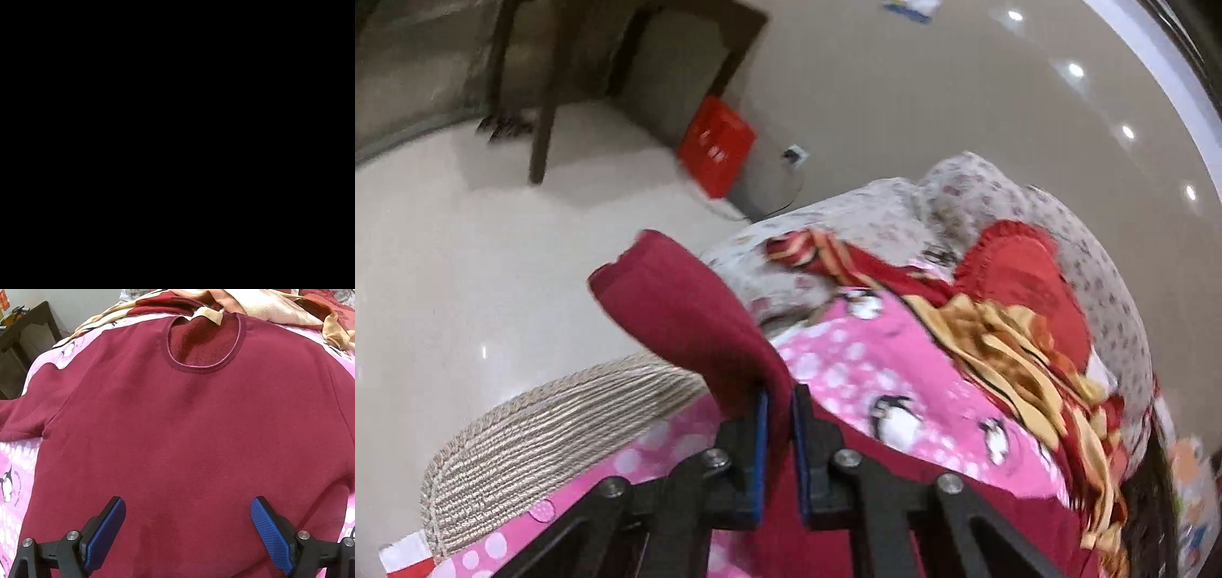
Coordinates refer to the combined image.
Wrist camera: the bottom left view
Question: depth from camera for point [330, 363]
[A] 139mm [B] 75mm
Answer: A

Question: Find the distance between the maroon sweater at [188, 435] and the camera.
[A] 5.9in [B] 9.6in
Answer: A

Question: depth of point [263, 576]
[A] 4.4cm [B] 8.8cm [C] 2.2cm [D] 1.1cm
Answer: B

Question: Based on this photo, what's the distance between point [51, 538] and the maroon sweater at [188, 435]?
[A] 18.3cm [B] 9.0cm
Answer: A

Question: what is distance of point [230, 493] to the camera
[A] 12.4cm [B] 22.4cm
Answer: A

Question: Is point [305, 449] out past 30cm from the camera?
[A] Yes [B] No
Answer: B

